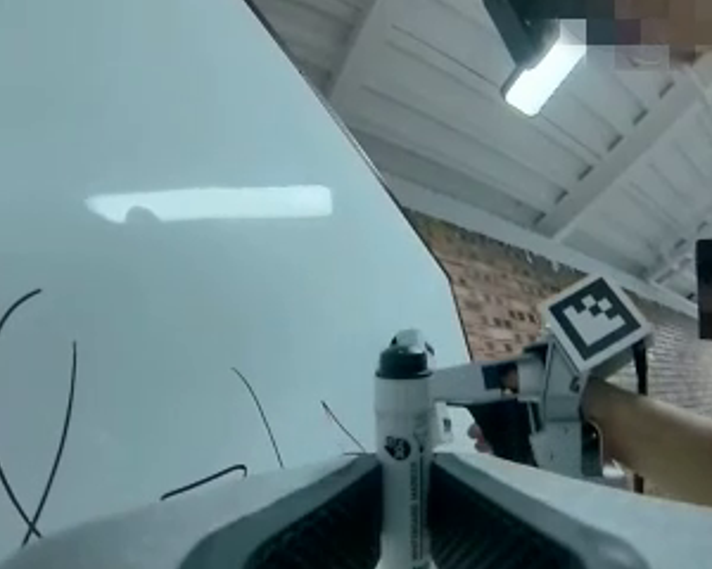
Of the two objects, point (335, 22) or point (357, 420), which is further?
point (335, 22)

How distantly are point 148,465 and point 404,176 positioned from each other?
2329 millimetres

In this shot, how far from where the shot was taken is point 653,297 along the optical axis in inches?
115.86

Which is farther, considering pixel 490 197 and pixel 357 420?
pixel 490 197

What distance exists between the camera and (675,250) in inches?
111.68

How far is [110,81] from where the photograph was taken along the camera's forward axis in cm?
16.5

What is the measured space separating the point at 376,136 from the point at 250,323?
2.041 m

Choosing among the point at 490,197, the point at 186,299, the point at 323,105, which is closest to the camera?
the point at 186,299

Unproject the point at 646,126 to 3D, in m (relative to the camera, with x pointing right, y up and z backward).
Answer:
(1.894, 1.083, -1.805)

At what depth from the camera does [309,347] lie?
24.2 centimetres

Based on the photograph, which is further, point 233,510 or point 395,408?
point 395,408

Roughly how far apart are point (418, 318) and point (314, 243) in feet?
0.799

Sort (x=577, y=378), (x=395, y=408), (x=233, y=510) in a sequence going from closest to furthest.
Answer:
1. (x=233, y=510)
2. (x=395, y=408)
3. (x=577, y=378)

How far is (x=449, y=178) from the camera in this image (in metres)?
2.302

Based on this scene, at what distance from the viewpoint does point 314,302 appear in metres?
0.272

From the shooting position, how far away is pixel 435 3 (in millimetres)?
1379

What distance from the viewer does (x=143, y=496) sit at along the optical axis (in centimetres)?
11.0

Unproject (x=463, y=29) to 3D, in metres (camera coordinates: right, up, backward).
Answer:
(0.489, 1.254, -1.480)

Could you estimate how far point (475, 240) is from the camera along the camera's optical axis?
7.242ft

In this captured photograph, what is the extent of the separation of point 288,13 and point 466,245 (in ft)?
5.210

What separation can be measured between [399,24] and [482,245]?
4.504ft

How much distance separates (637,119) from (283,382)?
277.3cm

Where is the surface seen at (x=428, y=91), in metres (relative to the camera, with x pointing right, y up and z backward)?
(0.370, 1.059, -1.786)
